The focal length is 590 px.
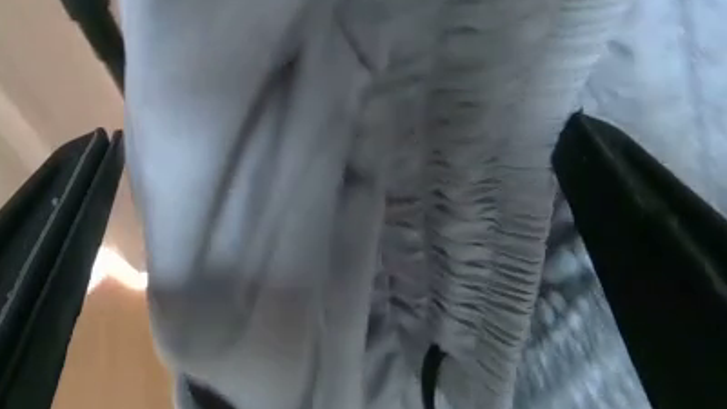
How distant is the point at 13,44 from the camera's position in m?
0.625

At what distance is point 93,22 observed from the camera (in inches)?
16.60

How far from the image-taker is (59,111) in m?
0.736

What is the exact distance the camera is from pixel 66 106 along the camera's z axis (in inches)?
28.81

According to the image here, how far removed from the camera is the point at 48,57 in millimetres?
650

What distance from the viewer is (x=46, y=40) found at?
626mm

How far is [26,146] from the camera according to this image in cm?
78.3

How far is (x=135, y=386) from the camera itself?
3.554ft

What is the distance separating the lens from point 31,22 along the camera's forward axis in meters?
0.602
